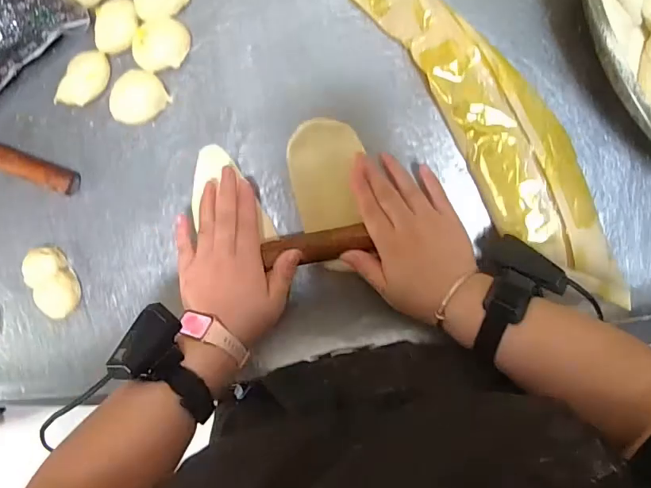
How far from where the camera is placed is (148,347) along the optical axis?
37.5 cm

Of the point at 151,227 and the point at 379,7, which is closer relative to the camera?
the point at 379,7

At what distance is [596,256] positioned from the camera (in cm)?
43.1

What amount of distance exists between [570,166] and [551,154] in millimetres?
27

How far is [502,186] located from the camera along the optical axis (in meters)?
0.435

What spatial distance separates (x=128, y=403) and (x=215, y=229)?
0.566 feet

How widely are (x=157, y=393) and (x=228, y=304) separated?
103mm

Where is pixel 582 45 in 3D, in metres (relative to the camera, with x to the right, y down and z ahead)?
(0.281, -0.217, 0.443)

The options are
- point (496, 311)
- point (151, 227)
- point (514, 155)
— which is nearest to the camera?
point (496, 311)

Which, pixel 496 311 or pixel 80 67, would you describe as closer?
pixel 496 311

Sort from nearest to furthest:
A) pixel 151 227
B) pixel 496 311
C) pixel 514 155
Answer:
pixel 496 311 → pixel 514 155 → pixel 151 227

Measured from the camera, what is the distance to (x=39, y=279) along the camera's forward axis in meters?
0.477

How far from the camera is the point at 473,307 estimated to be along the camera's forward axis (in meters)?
0.387

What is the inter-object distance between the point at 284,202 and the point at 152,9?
0.249 meters

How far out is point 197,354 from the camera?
0.396 m

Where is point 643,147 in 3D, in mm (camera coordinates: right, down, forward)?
(351, -114, 447)

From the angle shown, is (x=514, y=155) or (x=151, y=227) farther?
(x=151, y=227)

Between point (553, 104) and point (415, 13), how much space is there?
164 millimetres

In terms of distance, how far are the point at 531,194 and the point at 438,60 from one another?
14.6 centimetres

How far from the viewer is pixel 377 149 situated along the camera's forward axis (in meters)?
0.466

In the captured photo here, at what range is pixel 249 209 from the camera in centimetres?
44.1

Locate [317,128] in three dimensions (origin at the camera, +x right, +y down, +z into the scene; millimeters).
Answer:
(-5, -109, 456)

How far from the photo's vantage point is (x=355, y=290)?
0.489 meters
